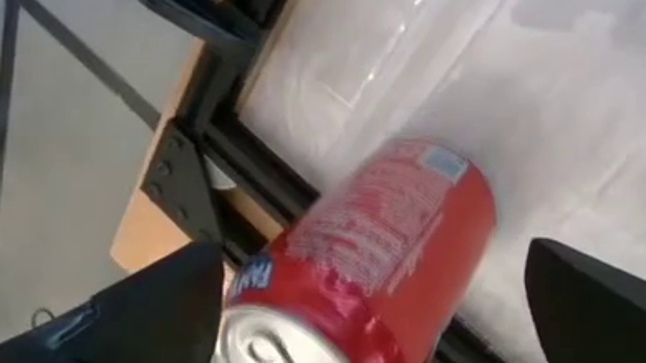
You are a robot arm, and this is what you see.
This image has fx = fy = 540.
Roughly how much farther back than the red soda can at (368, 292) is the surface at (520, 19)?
Around 4.4 cm deeper.

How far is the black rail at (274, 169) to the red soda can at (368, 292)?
The distance is about 13.1 cm.

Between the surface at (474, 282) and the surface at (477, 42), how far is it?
11.3 cm or so.

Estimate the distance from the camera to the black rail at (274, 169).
The camera is 27.4 cm from the black rail at (274, 169).

